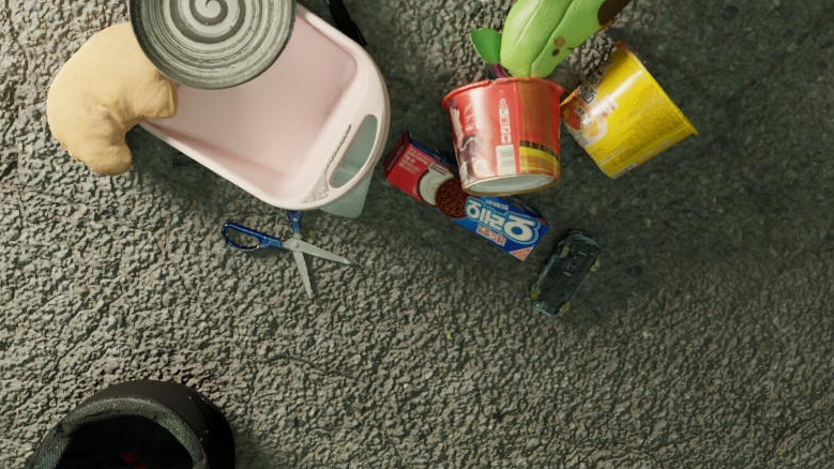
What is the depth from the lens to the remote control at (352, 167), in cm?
119.0
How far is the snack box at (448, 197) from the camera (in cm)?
119.1
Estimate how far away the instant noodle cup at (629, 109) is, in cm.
114.0
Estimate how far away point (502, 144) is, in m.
1.061
